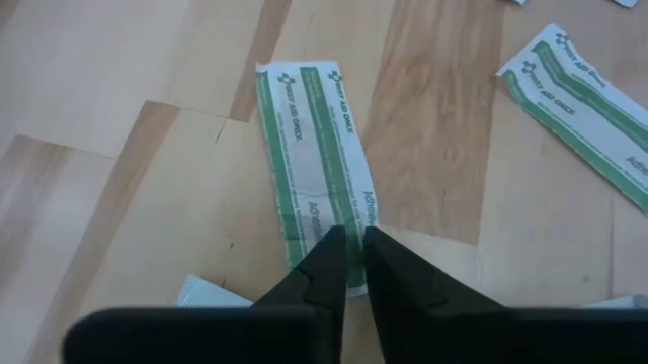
### Need depth of the point at column 279, row 215 from the camera.
A) 11.4 cm
B) 7.3 cm
A

### Need depth of the point at column 139, row 208 from the camera.
A) 11.9 cm
B) 6.0 cm
A

### Need depth of the pale-green striped strip at column 315, row 173 from the camera.
A) 8.1 cm
B) 24.7 cm
C) 11.8 cm
D) 17.0 cm
C

### Need depth of the point at column 190, row 170 from the camera.
A) 6.9 cm
B) 2.3 cm
C) 12.2 cm
D) 4.0 cm
C

### Need depth of the point at column 375, row 222 from the camera.
A) 20.9 cm
B) 39.1 cm
C) 11.2 cm
C

### Need depth of the point at column 109, row 65 from the camera.
A) 13.8 cm
B) 6.9 cm
A

